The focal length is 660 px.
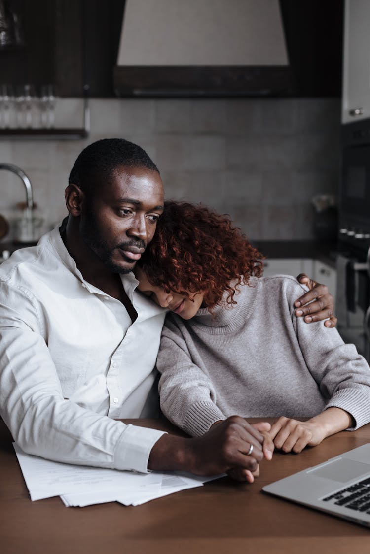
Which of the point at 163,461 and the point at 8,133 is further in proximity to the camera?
the point at 8,133

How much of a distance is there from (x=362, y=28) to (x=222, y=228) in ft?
6.25

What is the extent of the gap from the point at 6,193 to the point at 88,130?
0.60m

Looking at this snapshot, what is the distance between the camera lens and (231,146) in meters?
3.89

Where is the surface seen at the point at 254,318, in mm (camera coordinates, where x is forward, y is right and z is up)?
(1551, 165, -99)

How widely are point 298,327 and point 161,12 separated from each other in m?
2.45

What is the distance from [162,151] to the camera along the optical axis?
3857mm

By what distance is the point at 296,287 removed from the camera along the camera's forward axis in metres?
1.56

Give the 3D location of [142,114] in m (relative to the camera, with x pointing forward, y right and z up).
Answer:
(3.82, -0.25, 0.95)

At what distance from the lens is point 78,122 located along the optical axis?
12.3 feet

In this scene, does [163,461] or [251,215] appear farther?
[251,215]

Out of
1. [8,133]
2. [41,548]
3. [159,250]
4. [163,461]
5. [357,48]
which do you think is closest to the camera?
[41,548]

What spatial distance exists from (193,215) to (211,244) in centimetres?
9

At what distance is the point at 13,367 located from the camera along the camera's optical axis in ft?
3.75

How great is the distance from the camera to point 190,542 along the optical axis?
2.79 feet

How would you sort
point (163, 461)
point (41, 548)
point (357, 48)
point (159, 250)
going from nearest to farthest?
point (41, 548), point (163, 461), point (159, 250), point (357, 48)

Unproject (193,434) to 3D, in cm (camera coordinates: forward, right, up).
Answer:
(124, 2, -30)

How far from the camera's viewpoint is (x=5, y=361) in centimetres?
115

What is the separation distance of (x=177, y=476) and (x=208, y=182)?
3.00 m

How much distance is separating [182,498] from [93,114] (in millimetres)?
3132

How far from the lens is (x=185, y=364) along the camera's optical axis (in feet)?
4.75

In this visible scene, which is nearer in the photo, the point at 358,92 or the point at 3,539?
the point at 3,539

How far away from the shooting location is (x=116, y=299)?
1436mm
